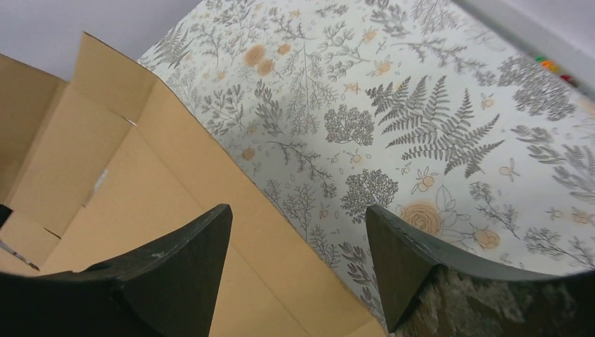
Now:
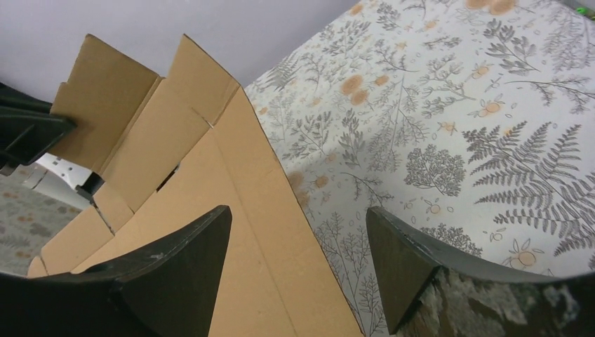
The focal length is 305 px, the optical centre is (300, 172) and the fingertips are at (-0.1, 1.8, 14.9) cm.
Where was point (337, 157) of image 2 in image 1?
[258, 128]
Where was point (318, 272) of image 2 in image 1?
[281, 235]
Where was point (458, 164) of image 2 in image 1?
[367, 118]
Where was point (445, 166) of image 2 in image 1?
[357, 121]
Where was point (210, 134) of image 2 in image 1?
[135, 132]
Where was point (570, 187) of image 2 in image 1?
[446, 123]
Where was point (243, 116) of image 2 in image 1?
[168, 107]
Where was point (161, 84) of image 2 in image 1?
[68, 89]
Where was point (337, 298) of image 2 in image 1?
[307, 255]
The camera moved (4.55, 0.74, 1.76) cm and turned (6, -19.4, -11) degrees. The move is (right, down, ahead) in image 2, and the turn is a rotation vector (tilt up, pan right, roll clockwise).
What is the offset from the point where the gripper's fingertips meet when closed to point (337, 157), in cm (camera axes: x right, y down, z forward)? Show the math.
Same point in image 1: (258, 128)
Lens distortion: small
Without the rotation = (258, 128) rotated by (-6, 19.4, 11) degrees = (368, 163)
Disparity in x = 368 - 337 = 31 px
Pixels from centre = 368 - 300 = 68 px
Depth = (focal length * move right - pixels from centre * move ahead) / disparity = (305 * 4.55 - 68 * 1.76) / 31 = (1387.75 - 119.68) / 31 = 1268.07 / 31 = 40.9 cm
Right of the camera = (x - centre x) * depth / focal length = (337 - 300) * 40.9 / 305 = 5.0 cm
Down from the camera = (y - centre y) * depth / focal length = (157 - 172) * 40.9 / 305 = -2.0 cm
Offset = (right, down, depth) - fingertips = (5.0, -2.0, 40.9) - (-0.1, 1.8, 14.9) = (5.1, -3.8, 26.0) cm
Between the fingers? no
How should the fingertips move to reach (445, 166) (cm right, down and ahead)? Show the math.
Same point in image 1: (357, 121)
Lens distortion: small
Without the rotation = (357, 121) rotated by (-6, 19.4, 11) degrees = (481, 173)
Disparity in x = 481 - 445 = 36 px
Pixels from centre = 481 - 300 = 181 px
Depth = (focal length * move right - pixels from centre * move ahead) / disparity = (305 * 4.55 - 181 * 1.76) / 36 = (1387.75 - 318.56) / 36 = 1069.19 / 36 = 29.7 cm
Right of the camera: about 14.3 cm
Down from the camera: about -0.5 cm
Offset = (right, down, depth) - fingertips = (14.3, -0.5, 29.7) - (-0.1, 1.8, 14.9) = (14.4, -2.3, 14.8) cm
Between the fingers? no
